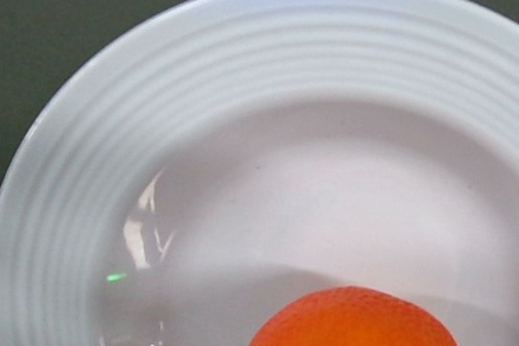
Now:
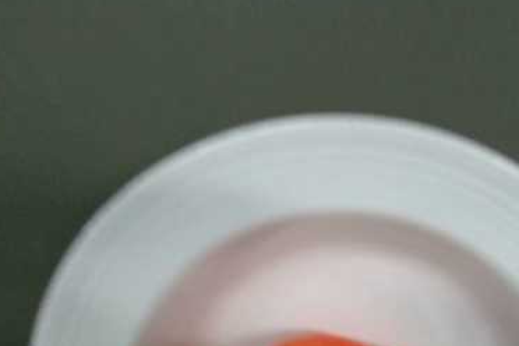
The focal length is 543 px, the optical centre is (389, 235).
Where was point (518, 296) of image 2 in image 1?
out of view
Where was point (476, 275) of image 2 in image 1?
[486, 176]
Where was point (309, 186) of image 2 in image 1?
[296, 69]
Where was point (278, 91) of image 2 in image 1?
out of view
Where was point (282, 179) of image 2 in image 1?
[265, 61]
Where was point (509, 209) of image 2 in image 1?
out of view
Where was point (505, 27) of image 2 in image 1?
out of view
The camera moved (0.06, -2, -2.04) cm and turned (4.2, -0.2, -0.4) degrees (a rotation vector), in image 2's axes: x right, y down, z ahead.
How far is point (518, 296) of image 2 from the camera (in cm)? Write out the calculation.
Same point in image 1: out of view, so can't triangulate
Estimated depth: about 18.7 cm
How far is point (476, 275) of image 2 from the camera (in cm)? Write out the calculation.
Same point in image 1: (486, 176)
Lens distortion: small
With the camera's turn undone = (486, 176) rotated by (-4.2, 0.2, 0.4) degrees = (488, 217)
Parallax in y = 217 - 275 = -58 px
Pixels from centre = 217 - 235 = -18 px
Depth = (focal length * move down - pixels from centre * move ahead) / parallax = (543 * (-2) - (-18) * (-2.04)) / (-58) = (-1086 - 36.72) / (-58) = -1122.72 / (-58) = 19.4 cm
